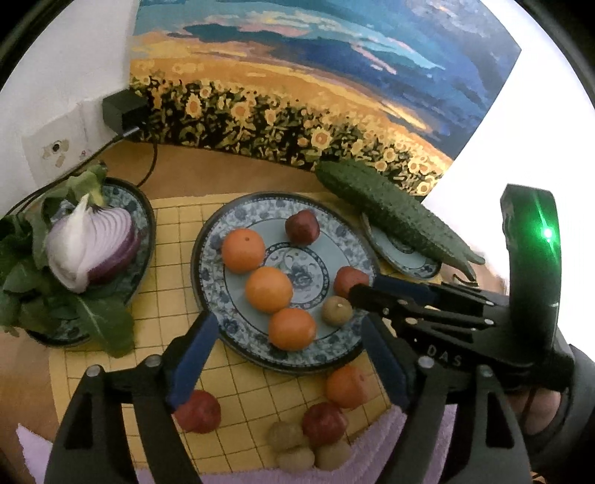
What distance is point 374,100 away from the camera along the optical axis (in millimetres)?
219

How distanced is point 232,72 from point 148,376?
0.936ft

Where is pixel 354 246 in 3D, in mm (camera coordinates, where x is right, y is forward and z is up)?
(70, 232, 8)

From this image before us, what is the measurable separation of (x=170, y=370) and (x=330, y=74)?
0.293 metres

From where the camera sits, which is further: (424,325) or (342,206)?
(342,206)

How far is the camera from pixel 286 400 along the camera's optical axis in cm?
14.4

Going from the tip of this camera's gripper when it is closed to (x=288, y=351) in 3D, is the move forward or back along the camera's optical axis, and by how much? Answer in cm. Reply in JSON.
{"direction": "forward", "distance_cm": 2.7}

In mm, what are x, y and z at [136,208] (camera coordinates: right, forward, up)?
(-142, 177, 42)

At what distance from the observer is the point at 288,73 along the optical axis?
7.84 inches

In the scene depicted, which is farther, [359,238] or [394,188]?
[394,188]

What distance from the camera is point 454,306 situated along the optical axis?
14.2 cm

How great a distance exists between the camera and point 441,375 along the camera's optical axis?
0.058m

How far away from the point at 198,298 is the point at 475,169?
0.432 metres

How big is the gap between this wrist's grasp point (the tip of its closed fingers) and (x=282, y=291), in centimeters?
3.0

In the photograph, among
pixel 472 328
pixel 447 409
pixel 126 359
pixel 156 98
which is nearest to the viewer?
pixel 472 328

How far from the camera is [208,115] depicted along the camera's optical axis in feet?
0.784

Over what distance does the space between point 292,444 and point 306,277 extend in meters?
0.140

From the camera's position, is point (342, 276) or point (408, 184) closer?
point (342, 276)

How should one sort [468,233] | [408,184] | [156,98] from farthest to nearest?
[468,233] > [408,184] > [156,98]

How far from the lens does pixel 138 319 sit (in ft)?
0.466

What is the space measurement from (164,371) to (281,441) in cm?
10.0

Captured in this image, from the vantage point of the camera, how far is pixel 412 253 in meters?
0.273

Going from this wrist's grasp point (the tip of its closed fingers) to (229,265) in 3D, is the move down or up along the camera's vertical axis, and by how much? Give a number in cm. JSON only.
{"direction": "up", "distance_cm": 2.6}

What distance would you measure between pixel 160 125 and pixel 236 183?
0.147 meters

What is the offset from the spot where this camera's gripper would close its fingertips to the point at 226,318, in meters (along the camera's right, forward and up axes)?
(-0.044, 0.025, -0.012)

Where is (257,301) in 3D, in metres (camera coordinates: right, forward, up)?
(-0.021, 0.157, -0.033)

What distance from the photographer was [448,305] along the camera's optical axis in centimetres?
14.7
